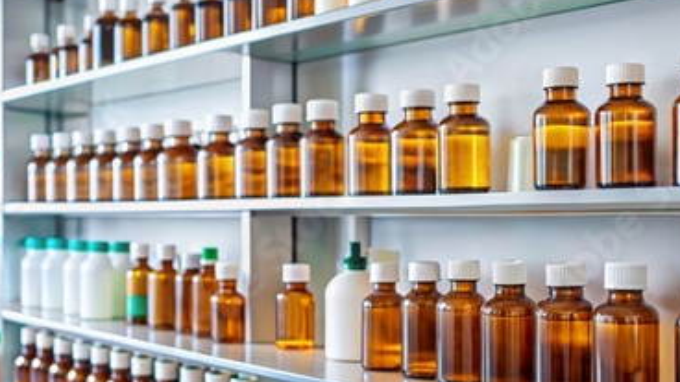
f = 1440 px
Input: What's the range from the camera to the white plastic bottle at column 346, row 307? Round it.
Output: 1.3 metres
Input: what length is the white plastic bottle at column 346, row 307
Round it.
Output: 0.1 metres
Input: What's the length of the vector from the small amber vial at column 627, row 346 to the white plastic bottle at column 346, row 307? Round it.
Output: 0.3 metres
